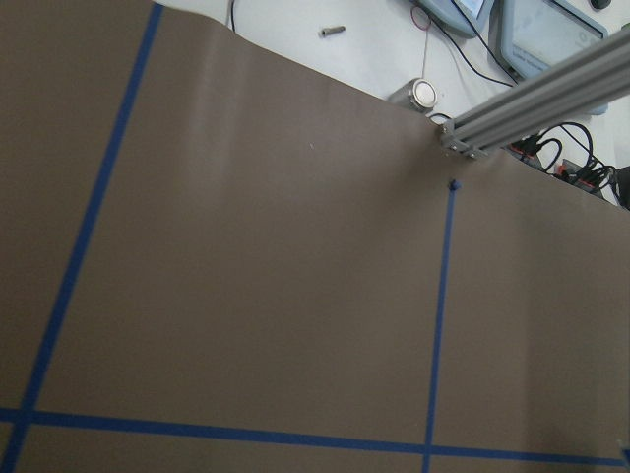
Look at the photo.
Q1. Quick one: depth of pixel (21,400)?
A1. 35.1 cm

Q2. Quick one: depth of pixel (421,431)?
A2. 51.5 cm

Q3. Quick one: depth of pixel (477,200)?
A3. 61.3 cm

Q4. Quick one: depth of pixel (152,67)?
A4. 44.0 cm

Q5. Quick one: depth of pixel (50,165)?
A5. 38.7 cm

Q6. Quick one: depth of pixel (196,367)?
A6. 41.5 cm

